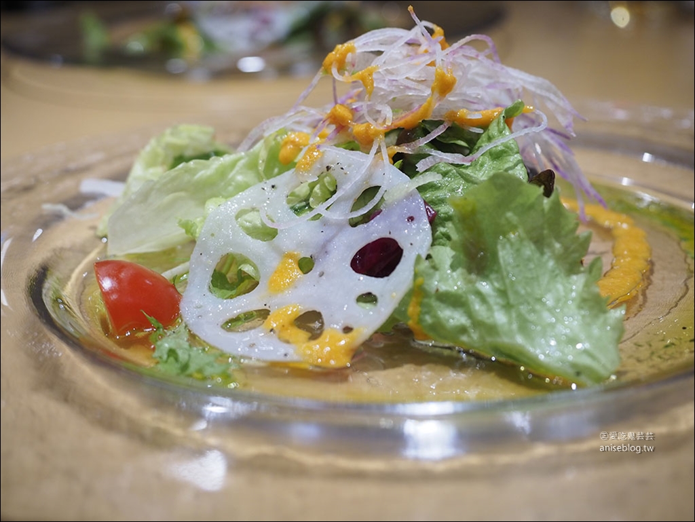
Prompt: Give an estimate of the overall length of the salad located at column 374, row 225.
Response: 13.9 centimeters.

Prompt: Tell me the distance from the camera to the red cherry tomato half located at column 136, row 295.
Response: 28.8 centimeters.

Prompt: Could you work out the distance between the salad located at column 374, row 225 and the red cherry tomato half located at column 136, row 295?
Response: 6.5 centimeters.

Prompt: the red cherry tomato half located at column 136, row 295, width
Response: 2.5 centimeters.

